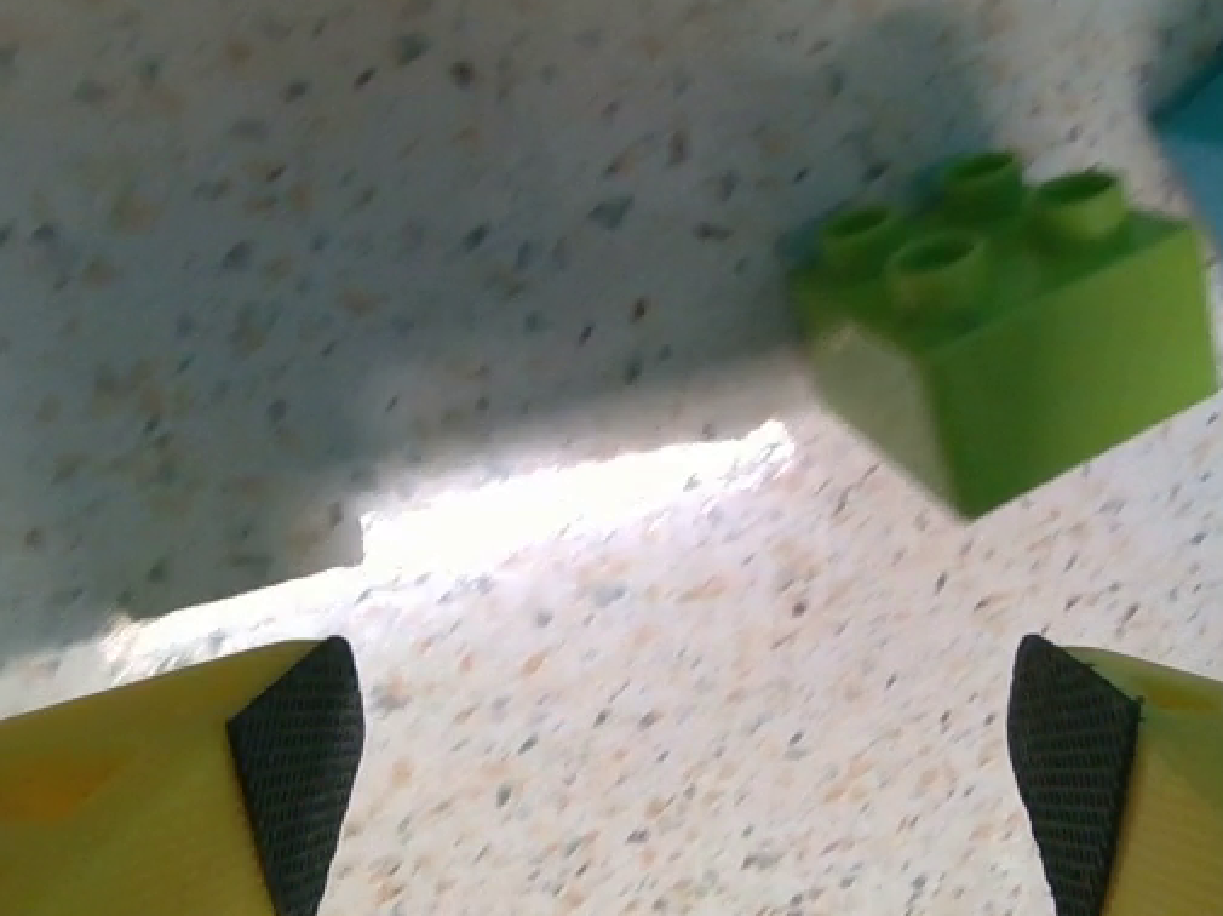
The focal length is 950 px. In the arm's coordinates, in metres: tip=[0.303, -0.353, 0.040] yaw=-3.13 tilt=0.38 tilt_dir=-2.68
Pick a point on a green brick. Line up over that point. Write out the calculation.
Green brick: at (1003, 335)
Going straight down, the gripper lands at: (614, 557)
Offset right in the picture ~ 0.029 m
Offset up in the picture ~ 0.036 m
Picture right, in the arm's axes = (cos(yaw), sin(yaw)) = (cos(-3.13), sin(-3.13)) = (-1.000, -0.012)
Picture up, in the arm's axes = (-sin(yaw), cos(yaw)) = (0.012, -1.000)
Move = offset right * picture right + offset up * picture up = 0.029 * (-1.000, -0.012) + 0.036 * (0.012, -1.000) = (-0.029, -0.036) m
Target = tip + move = (0.303, -0.353) + (-0.029, -0.036) = (0.274, -0.389) m
Distance to move = sqrt((-0.029)**2 + (-0.036)**2) = 0.046 m
Lined up to begin with (within 0.02 m)? 0.046 >= 0.02, so no
